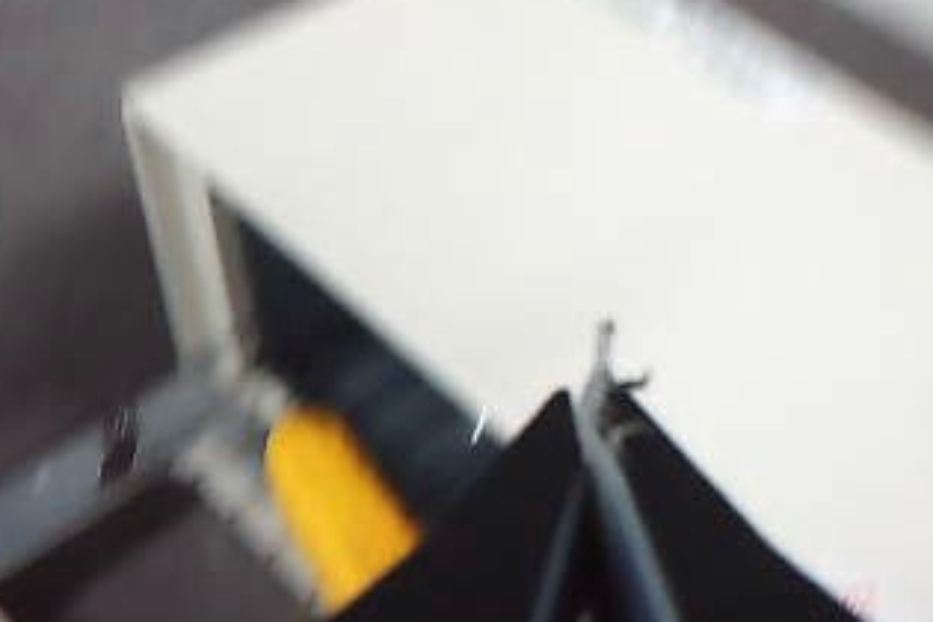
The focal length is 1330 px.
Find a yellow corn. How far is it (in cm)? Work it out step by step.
Position in the image: (336, 505)
Edge pixels: (287, 529), (373, 465)
Apparent span = √((373 - 287)² + (529 - 465)²) = 107 px
Physical span ≈ 3.7 cm
Depth = focal length × physical span / apparent span = 1330 × 3.7 / 107 = 46.0 cm
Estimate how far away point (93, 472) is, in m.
0.587
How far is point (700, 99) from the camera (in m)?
0.493
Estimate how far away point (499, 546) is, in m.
0.095
